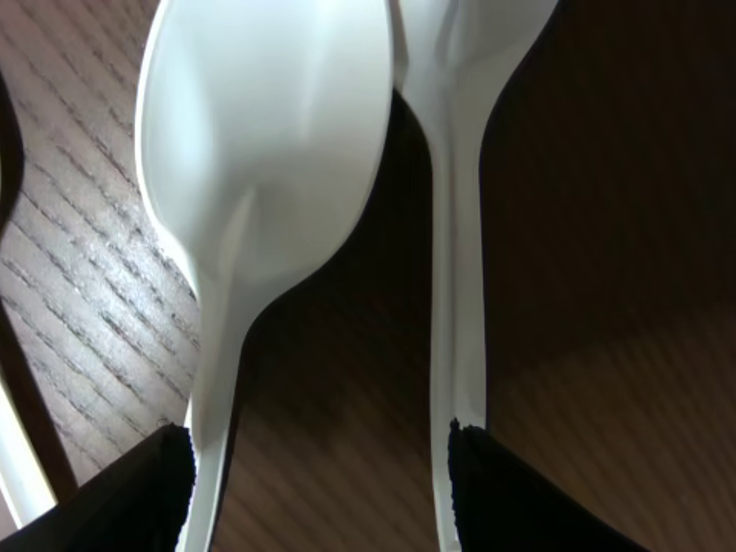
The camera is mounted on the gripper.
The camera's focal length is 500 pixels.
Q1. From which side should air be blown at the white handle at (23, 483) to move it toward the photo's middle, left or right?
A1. left

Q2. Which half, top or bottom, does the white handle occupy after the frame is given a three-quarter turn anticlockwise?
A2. top

